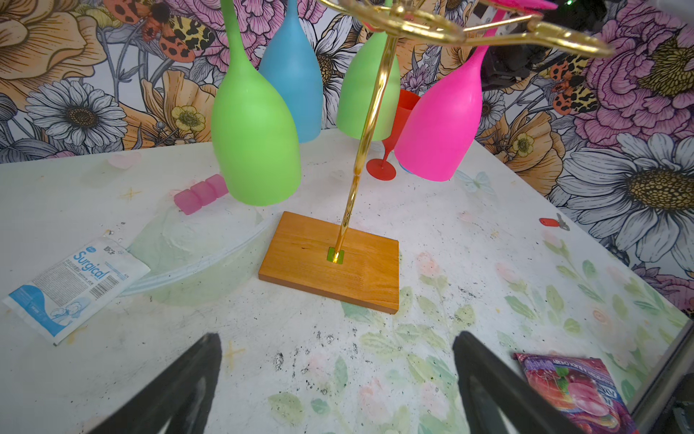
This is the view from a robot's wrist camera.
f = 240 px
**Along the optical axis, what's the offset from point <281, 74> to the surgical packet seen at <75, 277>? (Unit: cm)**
6.4

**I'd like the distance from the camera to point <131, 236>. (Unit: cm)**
38.2

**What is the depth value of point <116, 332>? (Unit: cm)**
30.0

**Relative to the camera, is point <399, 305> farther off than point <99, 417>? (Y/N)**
Y

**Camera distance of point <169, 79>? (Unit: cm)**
46.6

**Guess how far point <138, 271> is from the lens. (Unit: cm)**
34.6

